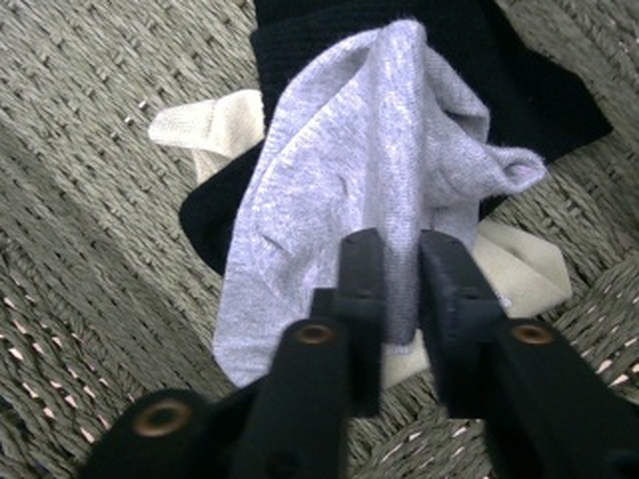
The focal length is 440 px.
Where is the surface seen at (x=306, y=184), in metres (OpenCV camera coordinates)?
(-0.003, -0.016, 0.124)

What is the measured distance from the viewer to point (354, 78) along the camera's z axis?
0.353 feet

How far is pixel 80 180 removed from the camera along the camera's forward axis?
20.8cm

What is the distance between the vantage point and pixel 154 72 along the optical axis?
0.20 m

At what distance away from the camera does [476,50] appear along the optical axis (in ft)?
0.48

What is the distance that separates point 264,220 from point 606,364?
0.370 ft

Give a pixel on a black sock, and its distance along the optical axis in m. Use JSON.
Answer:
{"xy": [536, 90], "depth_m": 0.156}

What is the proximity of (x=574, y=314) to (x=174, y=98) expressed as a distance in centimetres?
19.0

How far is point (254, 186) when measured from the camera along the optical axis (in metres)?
0.12

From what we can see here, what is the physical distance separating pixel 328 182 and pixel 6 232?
176 mm

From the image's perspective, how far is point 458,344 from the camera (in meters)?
0.07

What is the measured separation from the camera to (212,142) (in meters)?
0.14

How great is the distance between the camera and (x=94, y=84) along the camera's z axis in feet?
0.66

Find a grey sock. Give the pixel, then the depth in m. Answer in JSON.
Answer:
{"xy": [356, 188], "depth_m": 0.127}

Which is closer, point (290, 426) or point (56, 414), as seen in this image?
point (290, 426)

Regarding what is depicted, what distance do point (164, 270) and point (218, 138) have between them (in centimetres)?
8.7

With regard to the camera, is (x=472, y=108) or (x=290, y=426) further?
(x=472, y=108)

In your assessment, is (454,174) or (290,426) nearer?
(290,426)

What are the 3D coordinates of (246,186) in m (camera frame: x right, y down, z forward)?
(-0.023, -0.017, 0.144)
